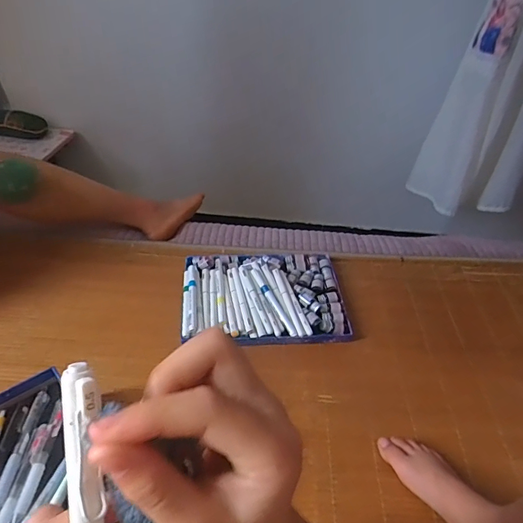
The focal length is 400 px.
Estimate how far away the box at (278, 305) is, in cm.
68.2
